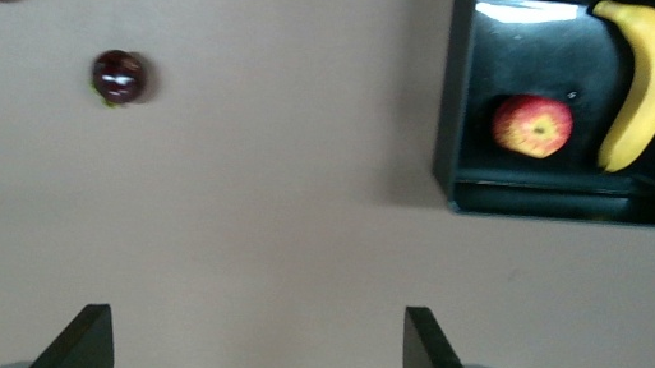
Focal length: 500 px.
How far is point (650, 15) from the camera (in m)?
0.519
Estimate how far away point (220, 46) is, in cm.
57.2
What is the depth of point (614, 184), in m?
0.590
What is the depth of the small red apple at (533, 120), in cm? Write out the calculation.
Physical size: about 6.3 cm
Edges: (524, 154), (540, 96)
Apparent size = sqrt((540 - 524)^2 + (154 - 96)^2) = 60 px
Depth = focal length * physical size / apparent size = 500 * 6.3 / 60 = 52.5 cm
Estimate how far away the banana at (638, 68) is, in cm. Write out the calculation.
Physical size: about 15.8 cm
Edges: (636, 5), (642, 151)
Apparent size = sqrt((642 - 636)^2 + (151 - 5)^2) = 146 px
Depth = focal length * physical size / apparent size = 500 * 15.8 / 146 = 54.1 cm
